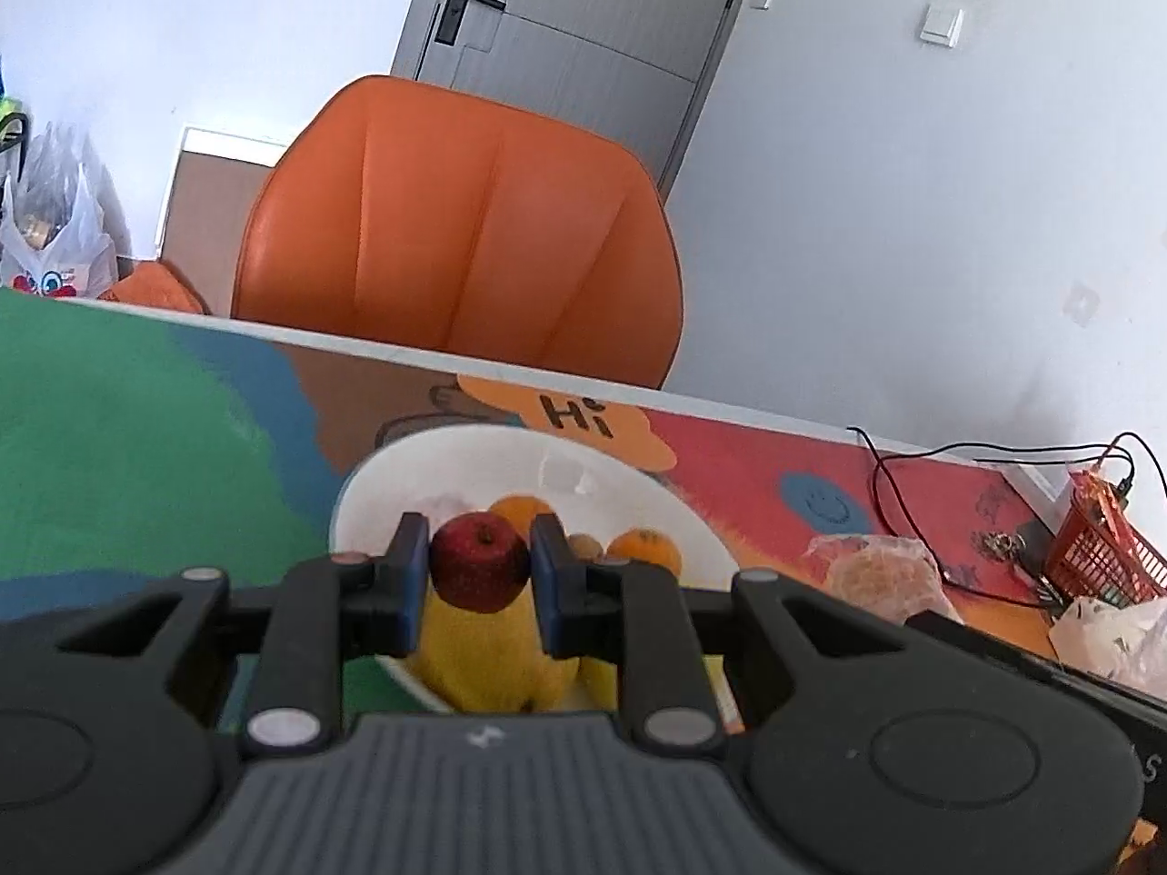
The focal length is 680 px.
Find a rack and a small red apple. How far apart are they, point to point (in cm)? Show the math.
Rack: at (14, 134), depth ≈ 142.2 cm
Small red apple: at (478, 552), depth ≈ 12.9 cm
Gap across the image ≈ 143.4 cm
Depth gap = 142.2 - 12.9 = 129.3 cm
Distance = sqrt(gap across the image^2 + depth gap^2) = sqrt(143.4^2 + 129.3^2) = 193.1 cm
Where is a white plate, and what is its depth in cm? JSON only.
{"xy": [463, 467], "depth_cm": 34.3}
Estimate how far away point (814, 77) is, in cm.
133.9
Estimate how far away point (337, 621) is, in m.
0.085
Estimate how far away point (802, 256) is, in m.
1.334
